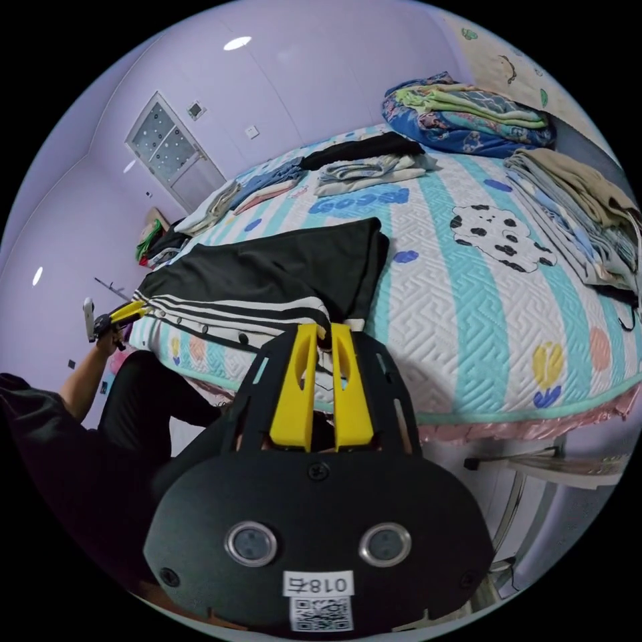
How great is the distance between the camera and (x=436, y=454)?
0.54 meters

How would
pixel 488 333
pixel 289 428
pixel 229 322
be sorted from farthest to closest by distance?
pixel 229 322 → pixel 488 333 → pixel 289 428

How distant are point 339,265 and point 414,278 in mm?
113

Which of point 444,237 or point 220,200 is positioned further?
point 220,200

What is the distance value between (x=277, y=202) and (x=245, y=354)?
1.907ft

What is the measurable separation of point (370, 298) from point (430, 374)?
0.391ft

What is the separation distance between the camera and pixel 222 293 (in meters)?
0.38

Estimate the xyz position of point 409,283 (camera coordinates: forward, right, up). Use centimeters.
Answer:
(23.4, 11.5, 6.1)

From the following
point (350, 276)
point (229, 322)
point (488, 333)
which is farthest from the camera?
point (229, 322)

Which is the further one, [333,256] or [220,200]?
[220,200]

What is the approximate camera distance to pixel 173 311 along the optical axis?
0.45 metres

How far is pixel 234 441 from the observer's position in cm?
5.7

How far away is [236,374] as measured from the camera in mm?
324

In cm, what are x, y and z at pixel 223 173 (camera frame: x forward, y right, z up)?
(142.2, -105.4, 162.6)

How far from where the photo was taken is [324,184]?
46.1 cm

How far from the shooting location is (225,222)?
29.05 inches

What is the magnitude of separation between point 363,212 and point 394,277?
8.54 inches

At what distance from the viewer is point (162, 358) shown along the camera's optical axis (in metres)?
0.47

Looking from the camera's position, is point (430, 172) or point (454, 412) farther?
point (430, 172)

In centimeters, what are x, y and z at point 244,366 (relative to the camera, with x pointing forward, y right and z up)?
(31.0, -13.9, -6.7)

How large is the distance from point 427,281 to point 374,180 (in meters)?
0.38

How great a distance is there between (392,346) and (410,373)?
38mm

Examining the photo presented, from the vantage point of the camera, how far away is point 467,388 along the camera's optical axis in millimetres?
167
